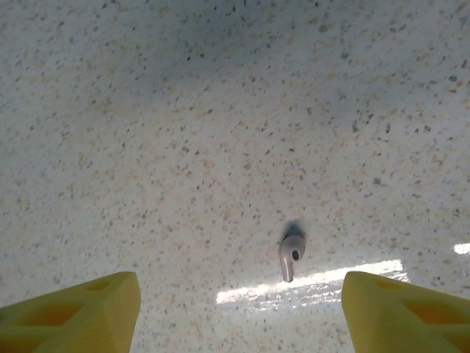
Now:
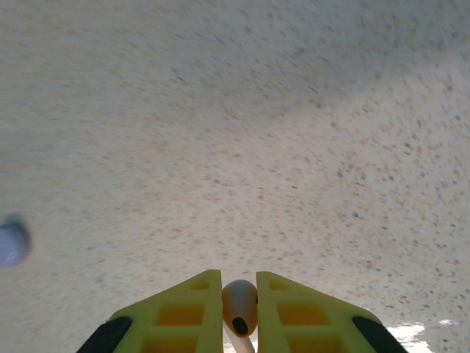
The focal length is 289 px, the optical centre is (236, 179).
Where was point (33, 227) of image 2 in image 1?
out of view
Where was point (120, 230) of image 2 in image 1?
[69, 221]
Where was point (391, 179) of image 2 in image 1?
[427, 129]
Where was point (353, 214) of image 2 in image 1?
[373, 180]
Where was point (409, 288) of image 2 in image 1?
[445, 268]
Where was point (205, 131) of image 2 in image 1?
[161, 79]
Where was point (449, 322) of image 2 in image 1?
out of view
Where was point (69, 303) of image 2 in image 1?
hidden
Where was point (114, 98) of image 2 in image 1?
[24, 41]
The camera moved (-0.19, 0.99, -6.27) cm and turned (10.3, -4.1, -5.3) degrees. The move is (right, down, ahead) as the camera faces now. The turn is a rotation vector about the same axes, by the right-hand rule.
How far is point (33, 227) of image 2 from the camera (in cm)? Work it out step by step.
Match in image 1: out of view, so can't triangulate
Estimated depth ≈ 32.3 cm
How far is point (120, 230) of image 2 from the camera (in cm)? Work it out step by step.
Match in image 1: (69, 221)
Lens distortion: small
Without the rotation = (69, 221) rotated by (-10.3, 4.1, 5.3) degrees = (84, 258)
Parallax in x = 84 − 120 = -36 px
Pixels from centre = 84 − 236 = -152 px
Depth = (focal length × move right − pixels from centre × move ahead) ÷ parallax = (289 × (-0.19) − (-152) × (-6.27)) ÷ (-36) = (-54.91 − 953.04) ÷ (-36) = -1007.95 ÷ (-36) = 28.0 cm
